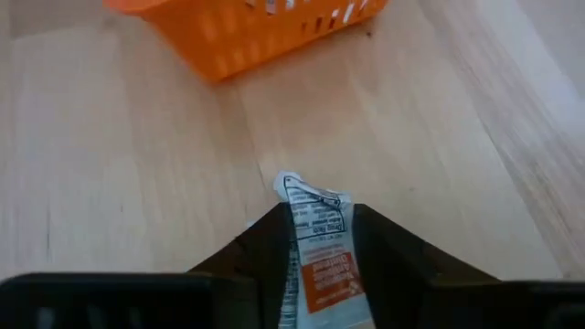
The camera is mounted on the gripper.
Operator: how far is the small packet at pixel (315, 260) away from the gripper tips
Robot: 0.016 m
